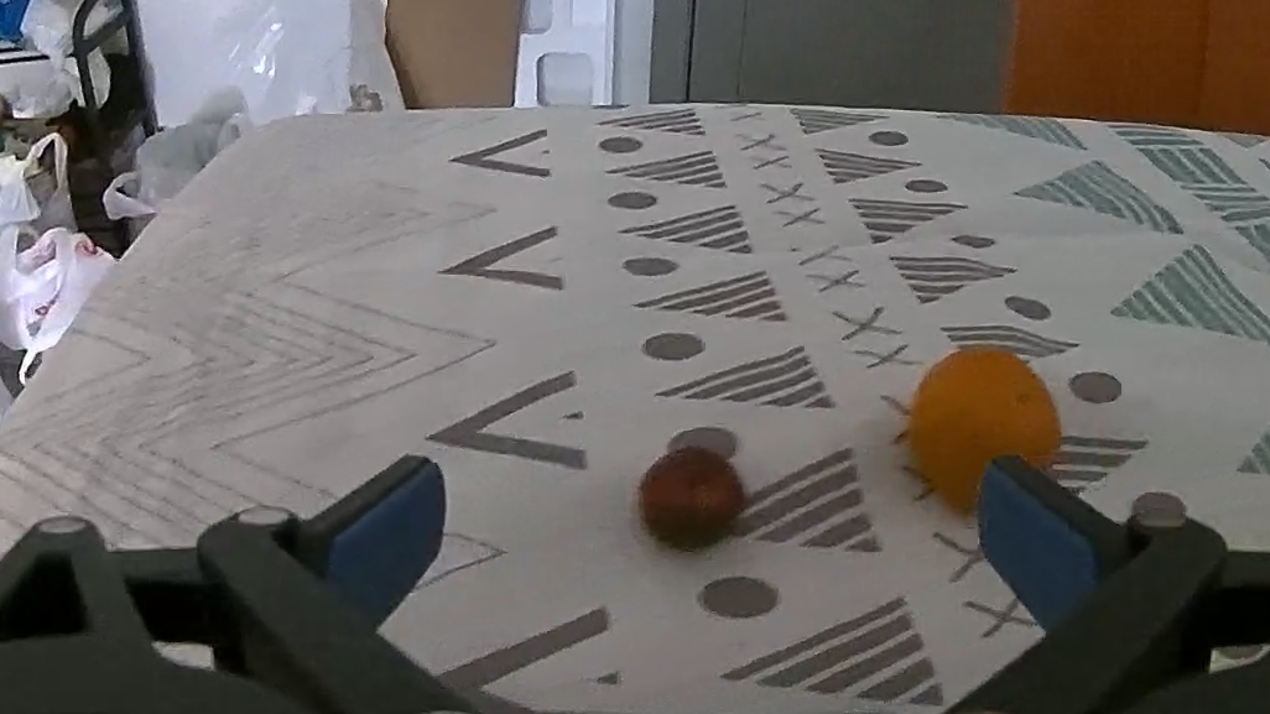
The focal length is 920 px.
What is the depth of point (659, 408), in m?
0.260
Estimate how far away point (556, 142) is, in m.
0.403
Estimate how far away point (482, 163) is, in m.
0.385
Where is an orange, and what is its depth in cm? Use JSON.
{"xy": [983, 404], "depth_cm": 22.8}
